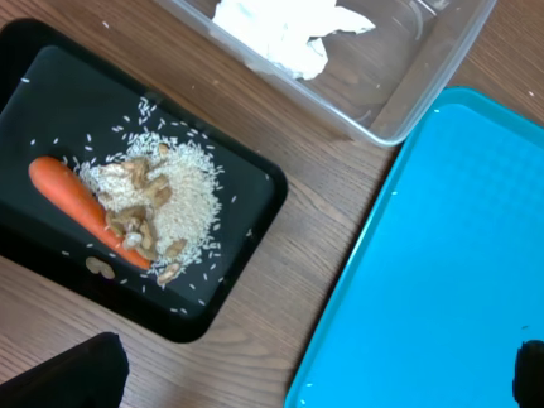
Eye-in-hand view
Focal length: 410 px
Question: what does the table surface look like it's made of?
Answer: it looks like wood, or something with a wood-grain finish.

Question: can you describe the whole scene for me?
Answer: a black tray holding a carrot, a pile of white rice-like grains and some brown nut-like pieces sits on a brown wood-grain table. next to it are an empty-looking bright blue tray and a clear plastic container with some crumpled white material in it. dark gripper parts poke in at the bottom edges.

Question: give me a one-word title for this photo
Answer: ingredients

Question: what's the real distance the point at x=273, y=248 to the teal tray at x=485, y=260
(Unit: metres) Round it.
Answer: 0.24

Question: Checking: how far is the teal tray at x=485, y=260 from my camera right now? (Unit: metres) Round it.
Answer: 0.43

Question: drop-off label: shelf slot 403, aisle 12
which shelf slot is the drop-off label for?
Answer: it's for shelf slot 403.

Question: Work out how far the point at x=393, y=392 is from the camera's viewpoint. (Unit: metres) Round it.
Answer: 0.43

